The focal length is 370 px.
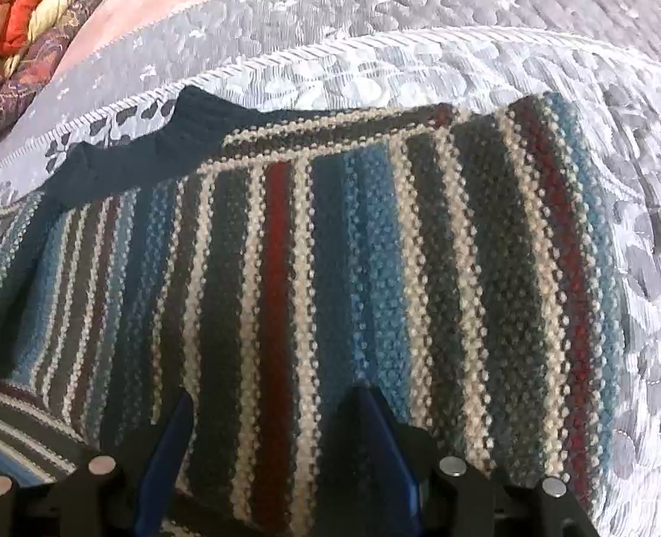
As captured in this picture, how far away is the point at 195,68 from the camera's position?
249 millimetres

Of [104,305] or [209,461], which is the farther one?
[104,305]

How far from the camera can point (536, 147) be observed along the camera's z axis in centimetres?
11.0

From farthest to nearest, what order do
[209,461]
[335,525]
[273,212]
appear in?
[273,212] > [209,461] > [335,525]

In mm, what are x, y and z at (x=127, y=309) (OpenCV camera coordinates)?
(-103, 20, 165)

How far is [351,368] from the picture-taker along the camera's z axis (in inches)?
4.82

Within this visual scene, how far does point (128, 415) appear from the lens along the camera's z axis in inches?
5.64

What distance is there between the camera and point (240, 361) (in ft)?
0.448

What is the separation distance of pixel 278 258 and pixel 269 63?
0.158 meters

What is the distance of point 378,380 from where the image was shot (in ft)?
0.390

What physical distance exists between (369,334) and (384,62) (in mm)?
162

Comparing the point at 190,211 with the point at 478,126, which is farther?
the point at 190,211

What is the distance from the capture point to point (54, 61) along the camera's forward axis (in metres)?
0.404

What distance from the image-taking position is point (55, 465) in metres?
0.152

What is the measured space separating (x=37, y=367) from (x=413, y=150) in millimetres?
252

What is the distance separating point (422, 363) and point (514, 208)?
0.061m

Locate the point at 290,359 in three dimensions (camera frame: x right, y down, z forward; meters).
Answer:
(-0.015, 0.033, 0.131)

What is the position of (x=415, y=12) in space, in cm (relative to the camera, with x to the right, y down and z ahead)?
(6.4, -17.4, 20.0)

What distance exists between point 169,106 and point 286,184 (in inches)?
6.19

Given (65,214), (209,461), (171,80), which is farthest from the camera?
(171,80)

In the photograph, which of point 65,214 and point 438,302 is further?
point 65,214

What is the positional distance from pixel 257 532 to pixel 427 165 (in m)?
0.158

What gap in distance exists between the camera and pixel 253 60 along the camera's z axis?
9.00 inches
